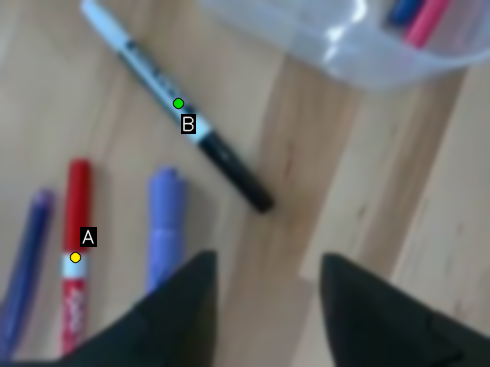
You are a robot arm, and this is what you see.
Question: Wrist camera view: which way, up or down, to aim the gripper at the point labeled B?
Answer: up

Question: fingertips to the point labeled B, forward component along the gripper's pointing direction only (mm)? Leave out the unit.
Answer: 118

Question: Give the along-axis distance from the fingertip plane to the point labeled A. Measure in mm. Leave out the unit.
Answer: 96

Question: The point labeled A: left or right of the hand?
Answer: left

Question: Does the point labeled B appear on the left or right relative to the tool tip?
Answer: left

